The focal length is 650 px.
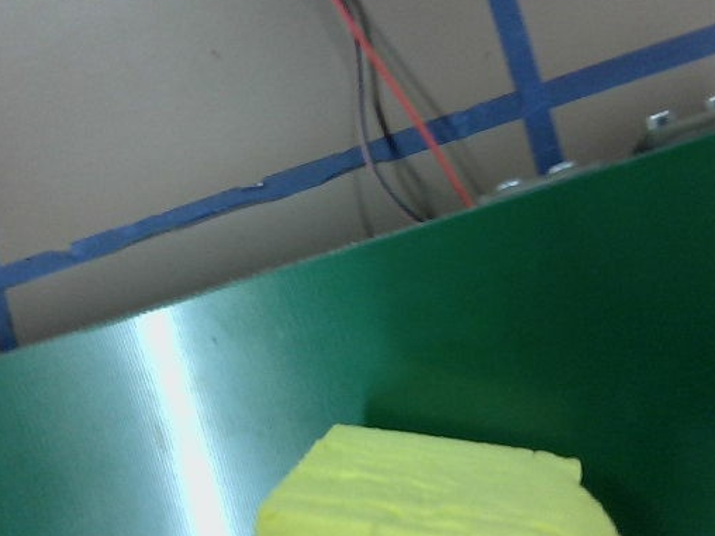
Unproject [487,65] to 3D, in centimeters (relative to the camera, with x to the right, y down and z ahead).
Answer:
(4.8, -7.4, 24.0)

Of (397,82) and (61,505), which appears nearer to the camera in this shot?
(61,505)

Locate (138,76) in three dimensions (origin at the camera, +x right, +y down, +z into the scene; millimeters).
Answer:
(-90, -79, 275)

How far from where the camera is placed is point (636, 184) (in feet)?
0.54

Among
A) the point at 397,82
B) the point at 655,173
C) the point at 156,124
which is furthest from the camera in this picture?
the point at 156,124

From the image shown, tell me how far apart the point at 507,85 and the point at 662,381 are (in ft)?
0.41

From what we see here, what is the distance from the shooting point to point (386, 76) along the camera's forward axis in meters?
0.25

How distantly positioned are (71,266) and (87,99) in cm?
7.1

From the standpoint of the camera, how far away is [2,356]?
207 mm

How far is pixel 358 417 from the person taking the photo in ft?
0.59

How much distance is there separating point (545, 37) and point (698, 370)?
134mm

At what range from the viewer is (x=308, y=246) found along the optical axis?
10.08 inches

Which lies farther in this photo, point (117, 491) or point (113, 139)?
point (113, 139)

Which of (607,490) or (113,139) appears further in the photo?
(113,139)

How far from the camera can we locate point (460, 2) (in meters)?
0.24

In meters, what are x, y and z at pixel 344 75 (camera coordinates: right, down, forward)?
(-0.005, -0.074, 0.254)

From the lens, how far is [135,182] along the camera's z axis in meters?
0.28

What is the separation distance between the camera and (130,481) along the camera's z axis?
196 mm

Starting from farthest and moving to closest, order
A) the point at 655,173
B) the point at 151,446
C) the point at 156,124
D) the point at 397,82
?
the point at 156,124 > the point at 397,82 > the point at 151,446 > the point at 655,173

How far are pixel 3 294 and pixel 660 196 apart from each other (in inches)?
10.41

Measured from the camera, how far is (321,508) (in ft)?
0.41

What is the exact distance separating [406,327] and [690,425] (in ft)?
0.25

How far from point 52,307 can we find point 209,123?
0.343 feet
